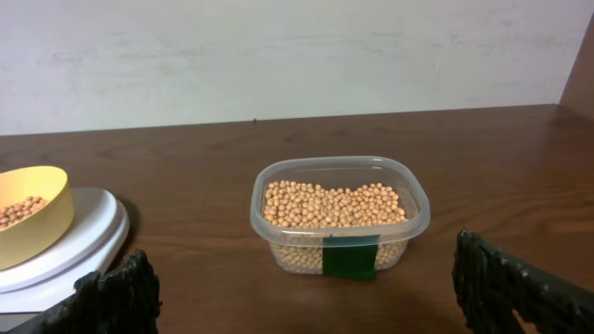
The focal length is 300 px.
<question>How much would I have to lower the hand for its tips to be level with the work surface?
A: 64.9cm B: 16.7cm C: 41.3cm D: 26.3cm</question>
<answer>B: 16.7cm</answer>
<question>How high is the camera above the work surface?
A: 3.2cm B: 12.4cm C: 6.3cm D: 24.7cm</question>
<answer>D: 24.7cm</answer>
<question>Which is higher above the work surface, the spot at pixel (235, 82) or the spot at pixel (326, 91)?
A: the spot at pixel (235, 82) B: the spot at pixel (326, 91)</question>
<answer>A: the spot at pixel (235, 82)</answer>
